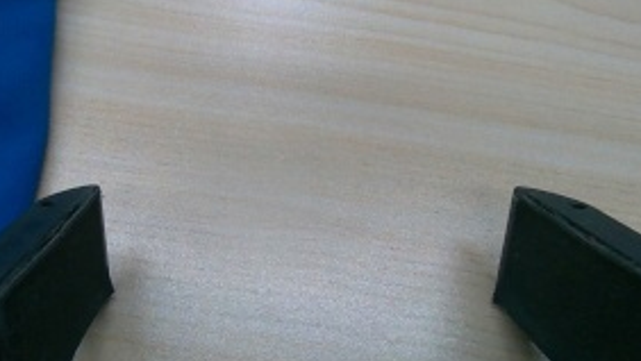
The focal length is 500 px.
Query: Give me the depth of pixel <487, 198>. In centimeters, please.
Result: 11.9 cm
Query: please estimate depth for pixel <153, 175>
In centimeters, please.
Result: 11.1 cm
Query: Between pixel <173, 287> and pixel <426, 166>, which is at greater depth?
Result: pixel <426, 166>
